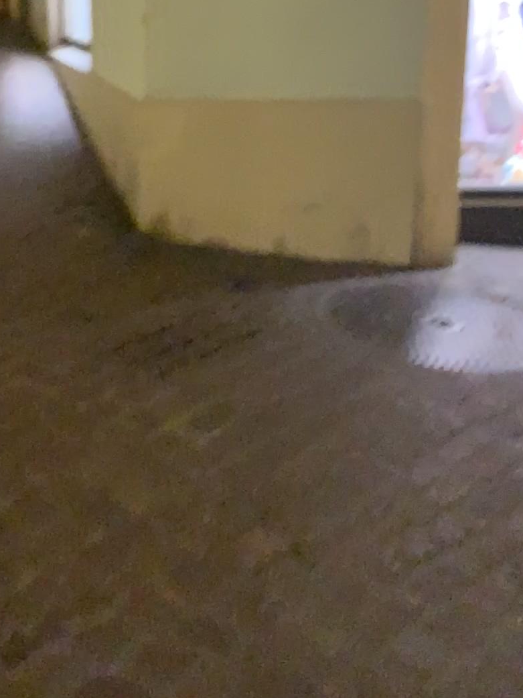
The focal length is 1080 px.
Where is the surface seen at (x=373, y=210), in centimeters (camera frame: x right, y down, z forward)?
(42, -53, 408)

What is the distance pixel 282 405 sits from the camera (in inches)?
113

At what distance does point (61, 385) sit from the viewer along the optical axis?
2863 mm

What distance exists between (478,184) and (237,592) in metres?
3.00

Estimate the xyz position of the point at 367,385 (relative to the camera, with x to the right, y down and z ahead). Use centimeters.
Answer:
(29, 10, 304)

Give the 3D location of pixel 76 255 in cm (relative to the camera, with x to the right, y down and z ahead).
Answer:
(-66, -33, 379)

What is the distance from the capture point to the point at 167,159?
3938 mm

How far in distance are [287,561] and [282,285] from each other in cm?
165

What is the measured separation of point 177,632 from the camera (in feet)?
6.55

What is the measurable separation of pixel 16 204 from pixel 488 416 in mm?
2213

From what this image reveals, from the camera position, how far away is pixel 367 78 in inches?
155

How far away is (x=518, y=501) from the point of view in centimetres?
252

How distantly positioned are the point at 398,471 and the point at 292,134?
175 cm

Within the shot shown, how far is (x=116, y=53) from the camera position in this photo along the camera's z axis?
436cm

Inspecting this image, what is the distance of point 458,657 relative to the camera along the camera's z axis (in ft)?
6.59

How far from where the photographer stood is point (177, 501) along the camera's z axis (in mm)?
2400
